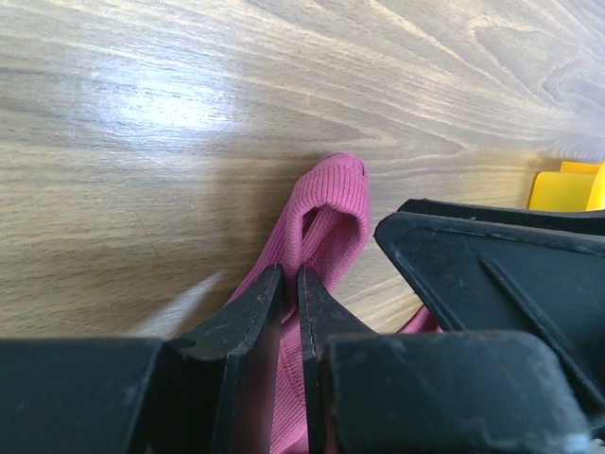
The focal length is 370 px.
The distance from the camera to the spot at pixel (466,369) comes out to 3.2 cm.
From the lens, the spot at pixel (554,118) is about 35.7 cm away.
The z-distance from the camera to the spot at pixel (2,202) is 10.3 cm.
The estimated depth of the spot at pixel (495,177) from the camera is 30.4 cm.
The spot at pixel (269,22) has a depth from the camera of 14.0 cm.
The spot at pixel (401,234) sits 12.1 cm from the camera.
